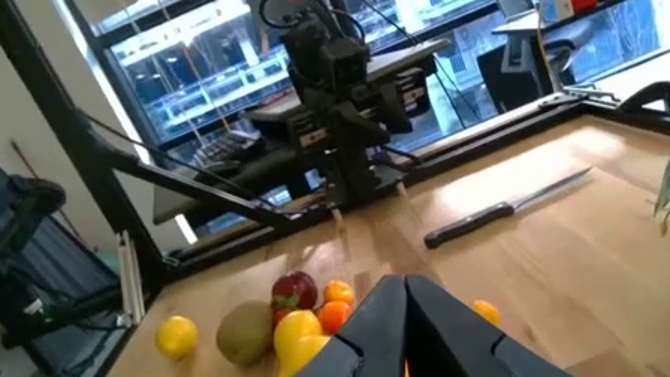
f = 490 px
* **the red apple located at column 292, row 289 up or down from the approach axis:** down
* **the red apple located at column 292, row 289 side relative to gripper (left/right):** left
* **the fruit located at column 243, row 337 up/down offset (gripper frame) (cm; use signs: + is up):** -21.7
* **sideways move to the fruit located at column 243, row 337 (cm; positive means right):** -12.6
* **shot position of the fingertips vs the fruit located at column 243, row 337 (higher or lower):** higher
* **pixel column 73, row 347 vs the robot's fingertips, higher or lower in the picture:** lower
